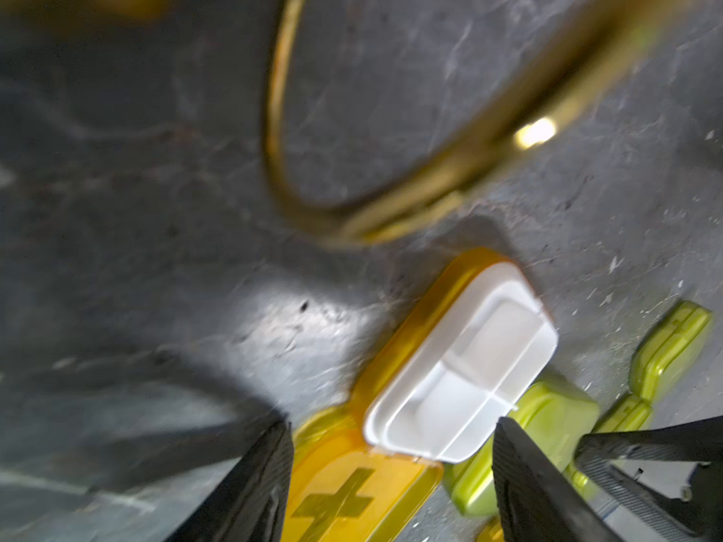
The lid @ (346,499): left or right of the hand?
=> left
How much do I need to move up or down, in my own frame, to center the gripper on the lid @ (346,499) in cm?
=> 3.5 down
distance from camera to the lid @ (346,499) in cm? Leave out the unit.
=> 11.4
